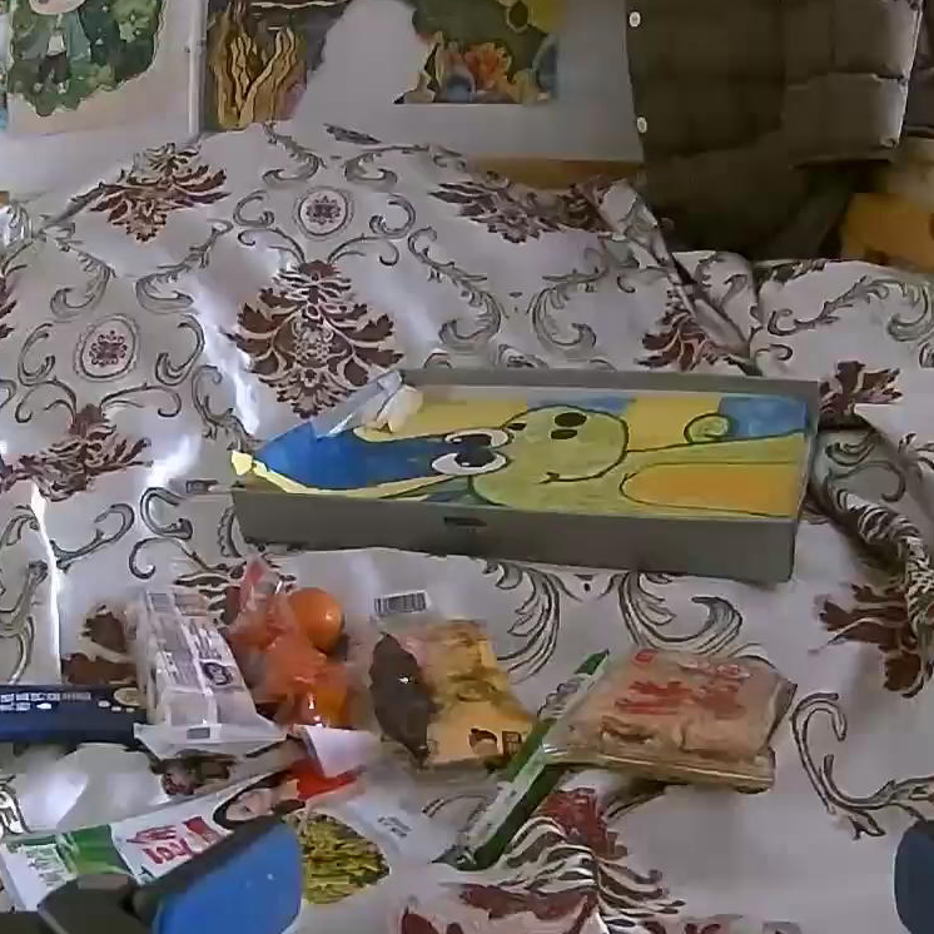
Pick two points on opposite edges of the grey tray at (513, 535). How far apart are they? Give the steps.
Actual size ≈ 37.7 cm
Opposite edges: (266, 442), (807, 485)
Size in pixels = sqrt((807 - 266)^2 + (485 - 442)^2) = 543 px
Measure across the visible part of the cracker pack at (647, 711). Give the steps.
Actual size ≈ 8.4 cm
Opposite edges: (571, 702), (776, 728)
Size in pixels = sqrt((776 - 571)^2 + (728 - 702)^2) = 207 px
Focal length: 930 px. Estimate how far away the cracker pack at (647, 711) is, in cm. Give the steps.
Depth = focal length * actual size / size in pixels = 930 * 8.4 / 207 = 37.7 cm
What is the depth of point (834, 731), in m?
0.39
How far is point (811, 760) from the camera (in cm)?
37.2
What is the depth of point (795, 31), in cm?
83.9
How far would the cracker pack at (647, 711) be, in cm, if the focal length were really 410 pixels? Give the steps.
Depth = focal length * actual size / size in pixels = 410 * 8.4 / 207 = 16.6 cm
